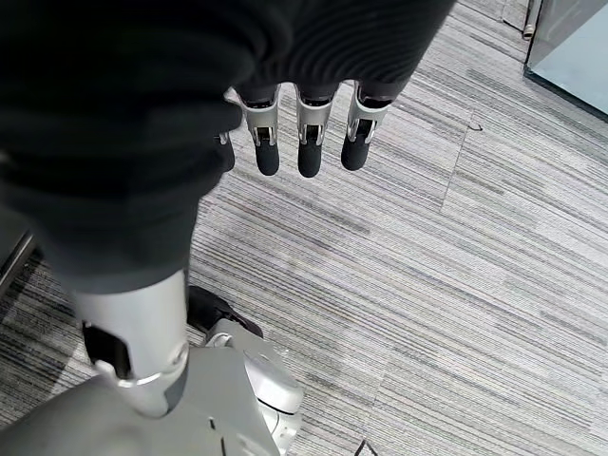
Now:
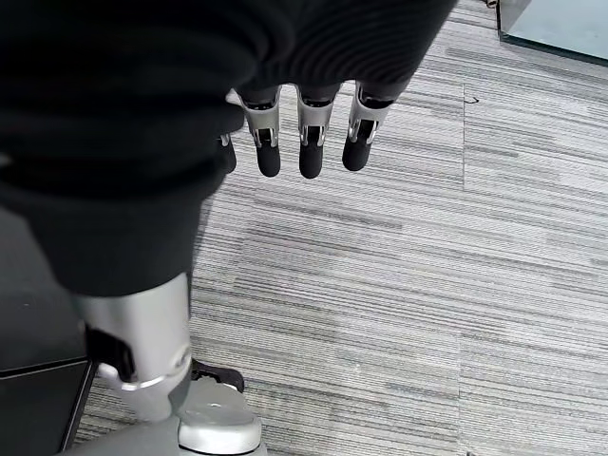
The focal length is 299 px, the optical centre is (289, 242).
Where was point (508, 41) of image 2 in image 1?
[531, 78]
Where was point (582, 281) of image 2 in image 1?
[526, 330]
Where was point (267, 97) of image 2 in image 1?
on the gripper
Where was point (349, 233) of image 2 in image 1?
[316, 225]
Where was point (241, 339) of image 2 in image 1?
hidden
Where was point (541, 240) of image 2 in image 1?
[498, 280]
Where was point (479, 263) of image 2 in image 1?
[431, 286]
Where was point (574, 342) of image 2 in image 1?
[499, 384]
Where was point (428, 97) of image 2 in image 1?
[435, 112]
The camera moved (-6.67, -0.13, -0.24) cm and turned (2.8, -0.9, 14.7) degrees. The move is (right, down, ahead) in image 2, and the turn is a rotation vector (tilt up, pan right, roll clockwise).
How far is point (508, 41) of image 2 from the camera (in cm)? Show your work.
In image 1: (531, 78)
Lens distortion: small
Without the rotation = (531, 78) rotated by (-2.8, 0.9, -14.7) degrees = (484, 40)
Parallax in x = 484 − 508 = -24 px
Pixels from centre = 484 − 289 = 195 px
Depth = (focal length × move right − pixels from centre × move ahead) / parallax = (299 × (-6.67) − 195 × (-0.24)) / (-24) = (-1994.33 − (-46.8)) / (-24) = -1947.53 / (-24) = 81.1 cm
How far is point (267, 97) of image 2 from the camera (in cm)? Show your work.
In image 1: it moves with the camera, so can't triangulate
Depth ≈ 12.7 cm
